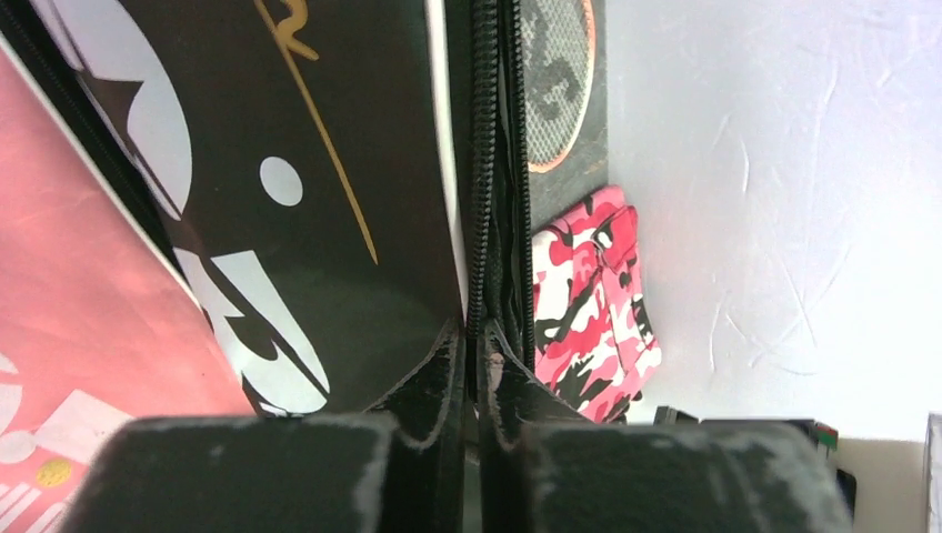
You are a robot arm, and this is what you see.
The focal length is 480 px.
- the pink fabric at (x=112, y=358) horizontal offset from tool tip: Left by 0.172m.
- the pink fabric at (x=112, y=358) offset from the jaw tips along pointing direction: 0.031m.
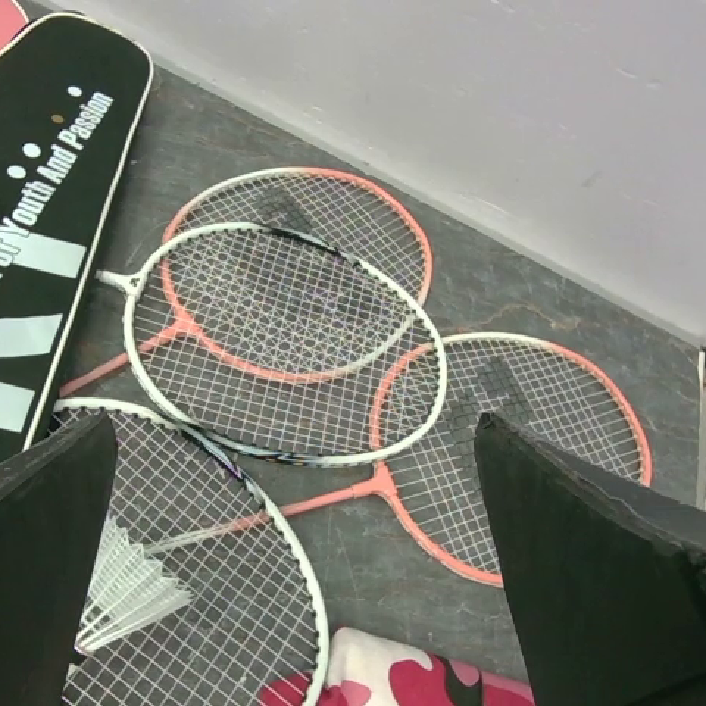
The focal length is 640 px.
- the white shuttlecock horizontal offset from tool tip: Left by 0.078m.
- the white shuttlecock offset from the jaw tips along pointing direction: 0.022m.
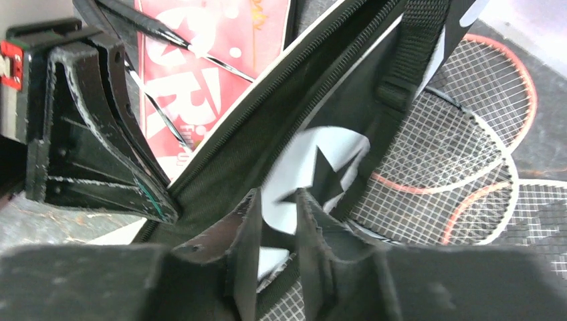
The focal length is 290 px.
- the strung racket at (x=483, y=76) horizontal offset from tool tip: Right by 0.259m.
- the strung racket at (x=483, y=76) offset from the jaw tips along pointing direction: 0.235m.
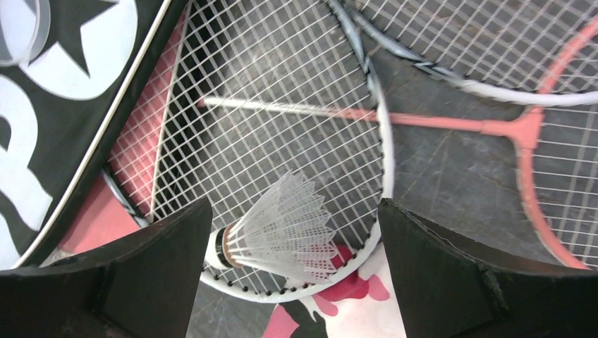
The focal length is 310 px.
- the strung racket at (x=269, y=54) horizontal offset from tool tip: Left by 0.017m.
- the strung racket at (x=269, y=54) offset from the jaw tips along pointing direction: 0.106m.
